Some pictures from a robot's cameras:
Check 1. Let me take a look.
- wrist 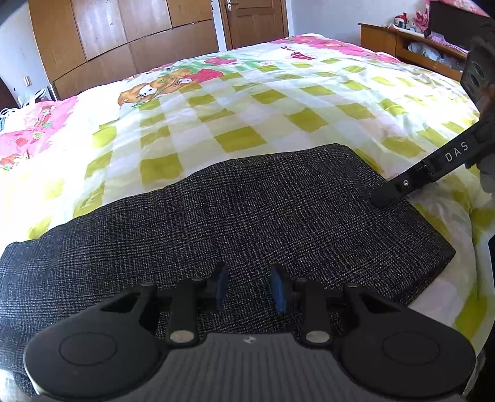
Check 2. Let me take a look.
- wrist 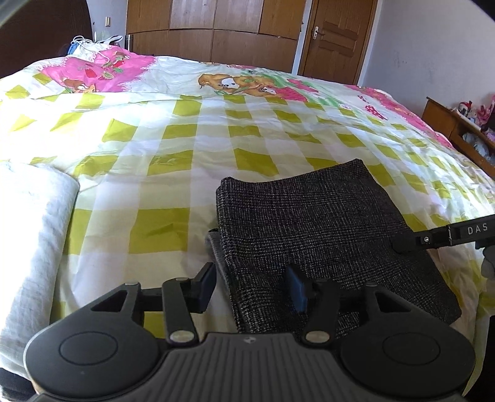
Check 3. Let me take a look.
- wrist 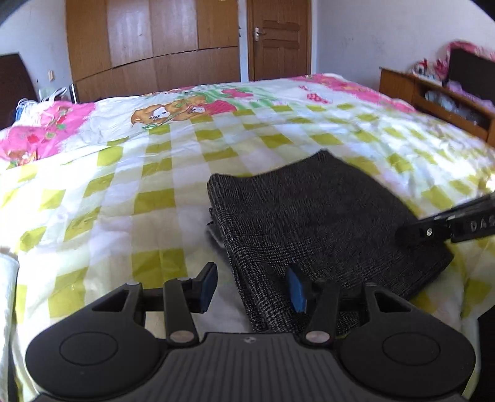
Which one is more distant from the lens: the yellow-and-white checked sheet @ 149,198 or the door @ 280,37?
door
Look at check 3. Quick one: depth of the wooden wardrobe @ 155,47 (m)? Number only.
1.604
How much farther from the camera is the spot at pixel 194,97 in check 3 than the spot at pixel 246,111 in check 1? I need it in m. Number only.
0.414
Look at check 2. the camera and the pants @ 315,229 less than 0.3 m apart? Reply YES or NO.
YES
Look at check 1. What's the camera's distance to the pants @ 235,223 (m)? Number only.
0.188
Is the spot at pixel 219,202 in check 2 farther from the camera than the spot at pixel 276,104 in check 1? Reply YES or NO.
NO
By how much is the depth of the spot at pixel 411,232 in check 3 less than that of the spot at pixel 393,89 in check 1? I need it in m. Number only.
0.245
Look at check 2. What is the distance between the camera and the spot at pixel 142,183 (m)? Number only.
0.245
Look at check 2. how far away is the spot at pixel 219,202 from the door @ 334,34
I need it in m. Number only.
3.244
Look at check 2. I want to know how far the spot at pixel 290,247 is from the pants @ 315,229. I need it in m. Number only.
0.032
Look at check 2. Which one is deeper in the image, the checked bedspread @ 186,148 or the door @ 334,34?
door
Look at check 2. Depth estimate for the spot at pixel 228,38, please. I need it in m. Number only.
1.720
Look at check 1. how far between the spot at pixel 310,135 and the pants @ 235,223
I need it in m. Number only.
0.168
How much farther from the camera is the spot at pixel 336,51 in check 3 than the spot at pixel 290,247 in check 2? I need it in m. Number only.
2.094
